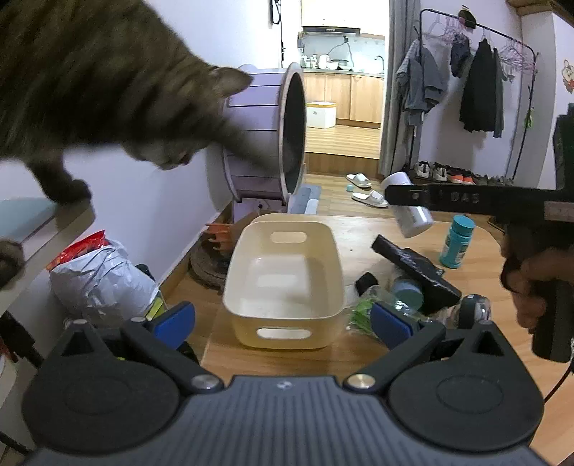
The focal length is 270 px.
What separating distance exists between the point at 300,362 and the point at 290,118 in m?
1.693

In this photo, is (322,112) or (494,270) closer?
(494,270)

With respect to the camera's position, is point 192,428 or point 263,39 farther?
point 263,39

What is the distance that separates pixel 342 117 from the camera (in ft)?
10.716

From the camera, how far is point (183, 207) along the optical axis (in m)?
1.126

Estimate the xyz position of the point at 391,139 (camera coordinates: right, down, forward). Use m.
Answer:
(0.830, -0.794, 1.850)

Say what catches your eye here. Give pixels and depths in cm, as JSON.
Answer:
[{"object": "black box", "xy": [416, 272], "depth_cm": 32.9}, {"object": "wooden table", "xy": [272, 354], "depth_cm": 31.1}, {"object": "blue-capped bottle", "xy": [407, 292], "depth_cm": 33.4}, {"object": "cream plastic bin", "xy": [283, 276], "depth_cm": 42.7}, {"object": "purple cat wheel", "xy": [269, 132], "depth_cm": 107.0}, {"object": "teal bottle", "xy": [457, 242], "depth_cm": 39.9}]

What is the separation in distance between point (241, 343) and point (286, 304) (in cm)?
8.8

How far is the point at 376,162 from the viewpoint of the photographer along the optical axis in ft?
6.849

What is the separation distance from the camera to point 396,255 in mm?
344

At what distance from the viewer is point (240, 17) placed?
1.193 meters

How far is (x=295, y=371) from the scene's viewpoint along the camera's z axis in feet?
0.954

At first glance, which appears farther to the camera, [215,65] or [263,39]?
[263,39]

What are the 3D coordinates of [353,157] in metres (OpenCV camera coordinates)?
(0.582, -0.715, 2.122)

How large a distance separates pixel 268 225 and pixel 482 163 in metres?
2.266

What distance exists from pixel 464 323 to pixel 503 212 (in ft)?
0.679

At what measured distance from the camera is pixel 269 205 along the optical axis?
4.538 feet

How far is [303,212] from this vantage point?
1649 mm
